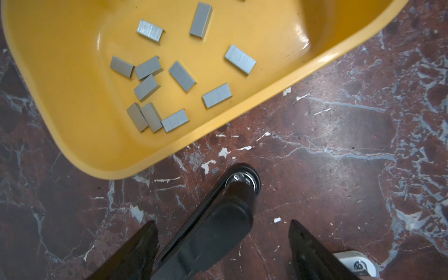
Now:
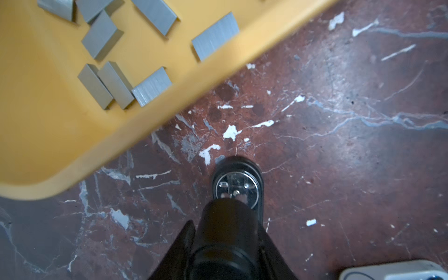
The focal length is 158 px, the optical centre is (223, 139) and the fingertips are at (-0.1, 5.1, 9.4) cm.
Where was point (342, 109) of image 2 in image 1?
[293, 141]
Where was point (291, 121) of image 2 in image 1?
[262, 147]
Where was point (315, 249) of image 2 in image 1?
[280, 241]
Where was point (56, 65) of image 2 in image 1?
[114, 102]
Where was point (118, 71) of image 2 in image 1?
[154, 109]
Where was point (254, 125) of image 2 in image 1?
[239, 148]
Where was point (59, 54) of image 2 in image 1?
[116, 95]
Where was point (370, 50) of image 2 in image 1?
[307, 109]
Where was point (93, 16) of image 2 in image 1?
[144, 76]
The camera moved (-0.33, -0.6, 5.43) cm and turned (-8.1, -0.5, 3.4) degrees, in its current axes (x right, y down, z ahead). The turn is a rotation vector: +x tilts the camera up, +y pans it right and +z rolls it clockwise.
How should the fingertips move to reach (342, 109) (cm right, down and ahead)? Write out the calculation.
Match in image 1: (293, 141)
Lens distortion: small
Corrected for the turn = (293, 141) rotated by (8.1, 0.5, -3.4) degrees = (295, 114)
Disparity in x = 295 − 342 = -47 px
Pixels from centre = 295 − 223 = 72 px
Depth = (focal length × move right − pixels from centre × move ahead) ÷ disparity = (158 × (-0.33) − 72 × 5.43) ÷ (-47) = (-52.14 − 390.96) ÷ (-47) = -443.1 ÷ (-47) = 9.4 cm
Right of the camera = (x − centre x) × depth ÷ focal length = (342 − 223) × 9.4 ÷ 158 = 7.1 cm
Down from the camera = (y − centre y) × depth ÷ focal length = (109 − 139) × 9.4 ÷ 158 = -1.8 cm
From the fingertips = (right, down, depth) − fingertips = (7.1, -1.8, 9.4) − (-0.1, 5.1, 9.4) = (7.2, -6.9, 0.0) cm
Would closing now pinch that exact spot? no
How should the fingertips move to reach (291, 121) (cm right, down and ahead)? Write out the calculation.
Match in image 1: (262, 147)
Lens distortion: small
Corrected for the turn = (262, 147) rotated by (8.1, 0.5, -3.4) degrees = (263, 122)
Disparity in x = 263 − 291 = -28 px
Pixels from centre = 263 − 223 = 40 px
Depth = (focal length × move right − pixels from centre × move ahead) ÷ disparity = (158 × (-0.33) − 40 × 5.43) ÷ (-28) = (-52.14 − 217.2) ÷ (-28) = -269.34 ÷ (-28) = 9.6 cm
Right of the camera = (x − centre x) × depth ÷ focal length = (291 − 223) × 9.6 ÷ 158 = 4.1 cm
Down from the camera = (y − centre y) × depth ÷ focal length = (121 − 139) × 9.6 ÷ 158 = -1.1 cm
From the fingertips = (right, down, depth) − fingertips = (4.1, -1.1, 9.6) − (-0.1, 5.1, 9.4) = (4.2, -6.2, 0.2) cm
Would closing now pinch that exact spot? no
